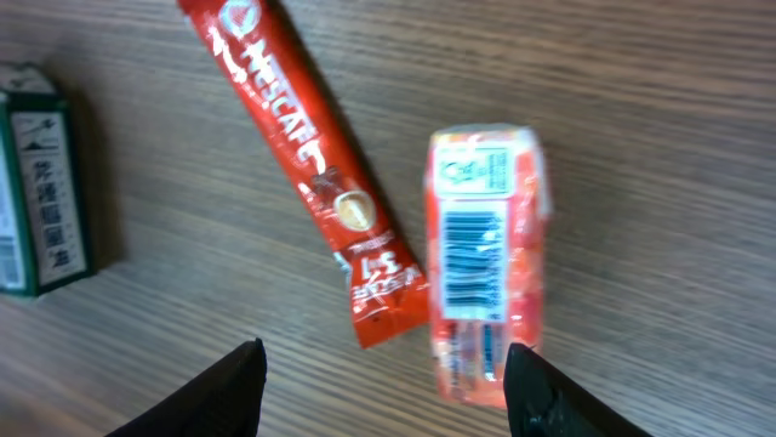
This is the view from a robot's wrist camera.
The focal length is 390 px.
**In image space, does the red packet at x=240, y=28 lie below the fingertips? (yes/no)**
No

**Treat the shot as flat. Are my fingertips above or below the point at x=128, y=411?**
Above

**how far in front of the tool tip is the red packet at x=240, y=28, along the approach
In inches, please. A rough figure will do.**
4

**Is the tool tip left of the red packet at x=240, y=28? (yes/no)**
No

